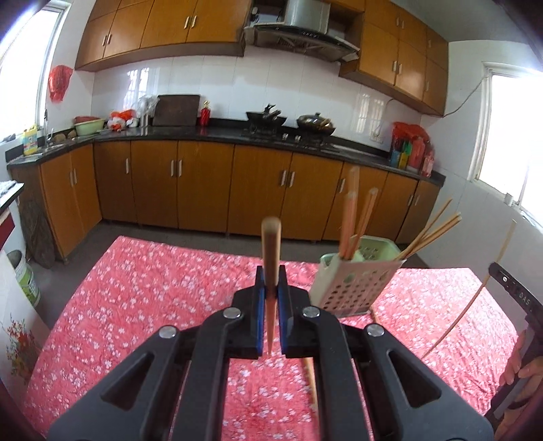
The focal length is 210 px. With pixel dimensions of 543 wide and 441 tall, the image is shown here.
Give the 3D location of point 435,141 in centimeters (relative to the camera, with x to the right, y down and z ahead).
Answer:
(173.5, -84.5, 155.7)

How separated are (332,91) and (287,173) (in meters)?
1.019

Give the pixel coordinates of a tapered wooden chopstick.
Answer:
(270,251)

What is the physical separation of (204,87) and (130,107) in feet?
2.588

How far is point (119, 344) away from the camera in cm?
21.0

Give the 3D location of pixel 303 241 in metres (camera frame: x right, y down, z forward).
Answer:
(0.270, 0.166, 1.721)

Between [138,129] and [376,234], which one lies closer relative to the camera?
[138,129]

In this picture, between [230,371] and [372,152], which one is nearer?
[230,371]

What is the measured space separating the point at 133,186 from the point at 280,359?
1.533 m

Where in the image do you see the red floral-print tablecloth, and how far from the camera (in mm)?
(136, 292), 306 mm

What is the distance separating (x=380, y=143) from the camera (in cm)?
187.3

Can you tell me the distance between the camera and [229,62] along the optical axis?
1.408m

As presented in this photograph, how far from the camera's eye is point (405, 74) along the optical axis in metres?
1.192

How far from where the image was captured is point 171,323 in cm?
27.5

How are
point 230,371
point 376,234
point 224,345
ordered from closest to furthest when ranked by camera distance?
point 224,345, point 230,371, point 376,234

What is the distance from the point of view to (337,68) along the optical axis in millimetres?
1487

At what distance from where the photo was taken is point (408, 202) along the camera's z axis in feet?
5.161

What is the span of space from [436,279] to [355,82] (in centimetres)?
188.1

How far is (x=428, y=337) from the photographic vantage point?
29.6 centimetres
